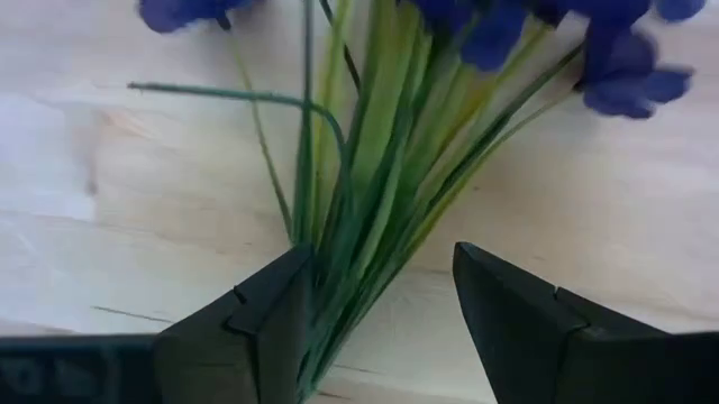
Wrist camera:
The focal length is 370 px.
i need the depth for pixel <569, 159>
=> 11.0 centimetres
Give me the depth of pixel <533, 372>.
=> 6.8 centimetres
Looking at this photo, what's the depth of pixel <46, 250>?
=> 14.0 centimetres
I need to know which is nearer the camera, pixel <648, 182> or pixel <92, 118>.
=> pixel <648, 182>
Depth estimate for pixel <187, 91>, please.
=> 12.2 centimetres
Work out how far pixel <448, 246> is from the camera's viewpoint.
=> 11.9 centimetres
